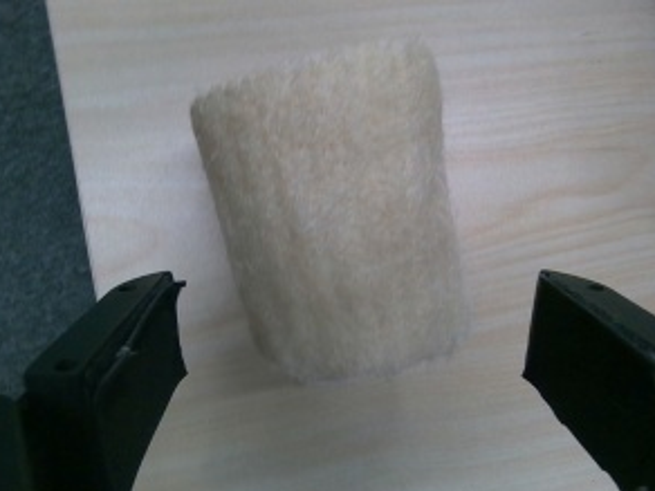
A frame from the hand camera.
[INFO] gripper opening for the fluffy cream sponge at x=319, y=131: 0.054 metres
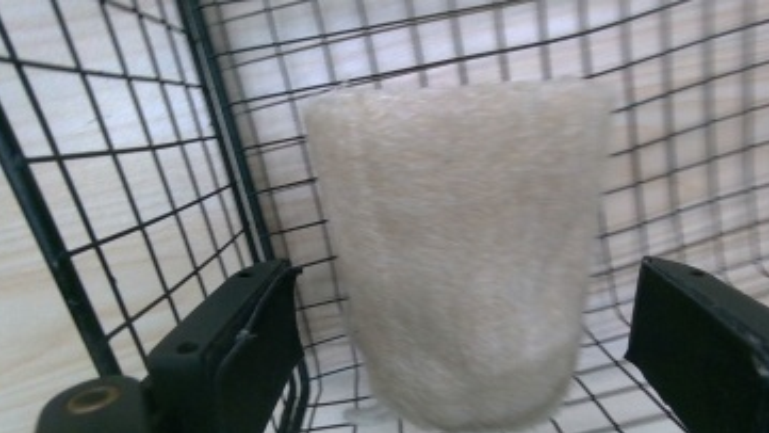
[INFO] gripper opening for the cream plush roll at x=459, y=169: 0.051 metres
